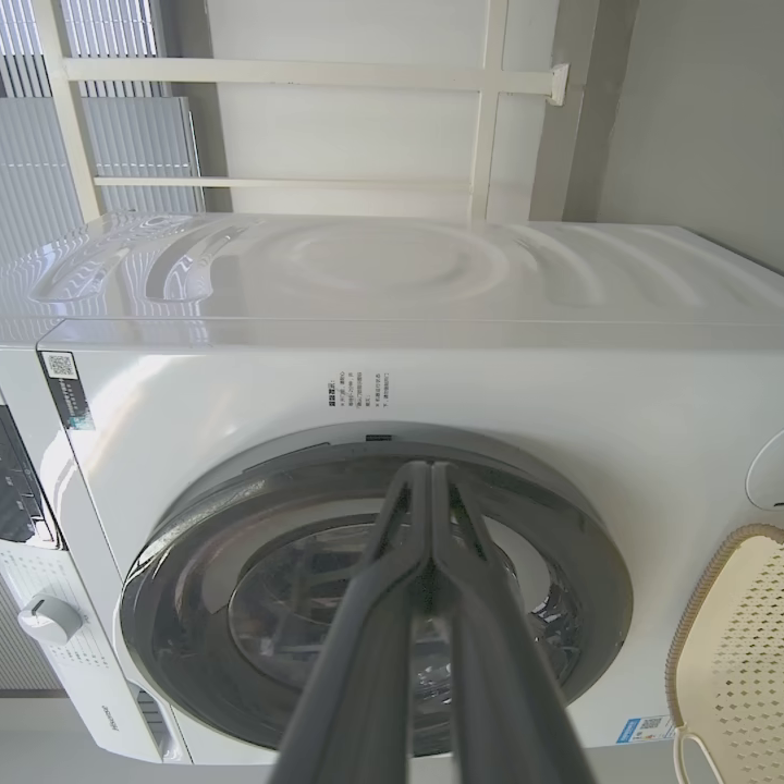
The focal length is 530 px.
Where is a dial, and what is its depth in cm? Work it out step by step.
Pixel: (49, 619)
Opposite edges: (31, 599), (70, 638)
Size in pixels = sqrt((70 - 31)**2 + (638 - 599)**2) = 55 px
True size ~ 5.2 cm
Depth = focal length * true size / size in pixels = 530 * 5.2 / 55 = 50.1 cm
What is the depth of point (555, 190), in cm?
102.1
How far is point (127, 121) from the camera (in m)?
0.997
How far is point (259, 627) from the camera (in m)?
0.510
